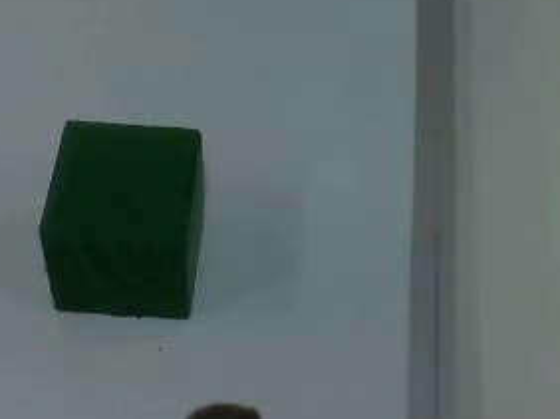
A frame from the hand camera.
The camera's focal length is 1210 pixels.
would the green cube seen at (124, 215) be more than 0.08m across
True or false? false
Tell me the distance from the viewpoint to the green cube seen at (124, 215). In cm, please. around 39.8cm
